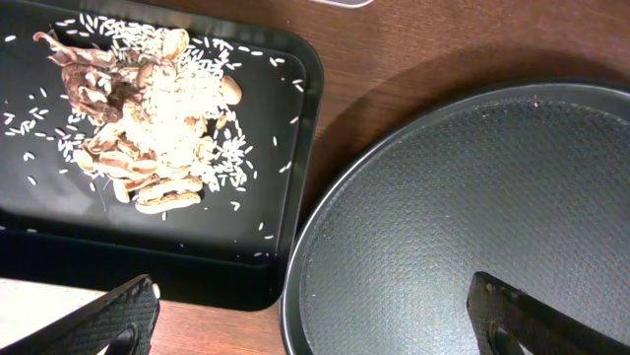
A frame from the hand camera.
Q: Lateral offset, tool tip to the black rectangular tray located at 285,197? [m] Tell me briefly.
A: Looks like 0.022 metres to the left.
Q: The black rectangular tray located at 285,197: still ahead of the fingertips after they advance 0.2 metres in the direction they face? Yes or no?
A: No.
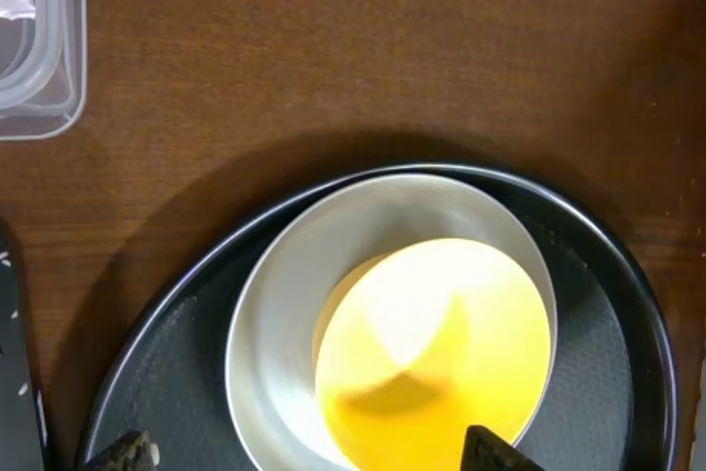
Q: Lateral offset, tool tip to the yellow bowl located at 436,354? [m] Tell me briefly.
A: Looks like 0.071 metres to the right.
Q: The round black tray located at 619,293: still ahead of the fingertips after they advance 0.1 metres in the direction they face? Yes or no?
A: Yes.
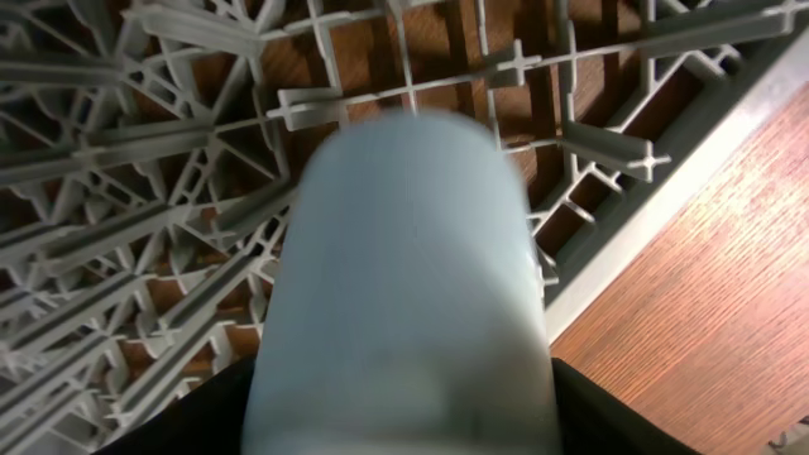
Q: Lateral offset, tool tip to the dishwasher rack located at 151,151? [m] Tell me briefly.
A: Looks like 0.138 metres to the left.
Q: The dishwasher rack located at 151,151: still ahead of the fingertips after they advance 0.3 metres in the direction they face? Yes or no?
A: No.
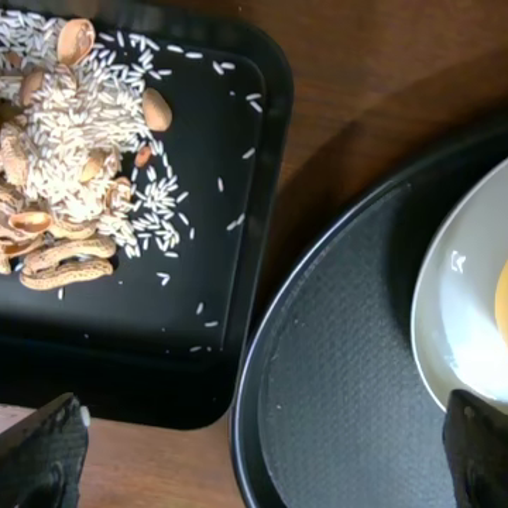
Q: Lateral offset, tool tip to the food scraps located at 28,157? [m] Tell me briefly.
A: Looks like 0.106 metres to the left.
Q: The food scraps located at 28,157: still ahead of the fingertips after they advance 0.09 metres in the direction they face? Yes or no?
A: Yes.
